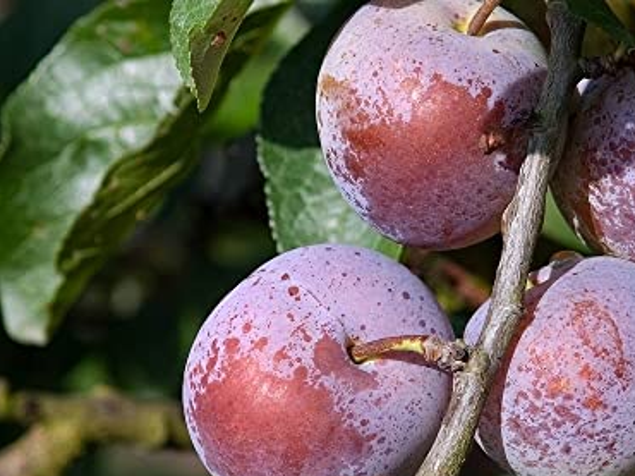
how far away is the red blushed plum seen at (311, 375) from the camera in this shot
The camera is 347 mm from the red blushed plum seen at (311, 375).

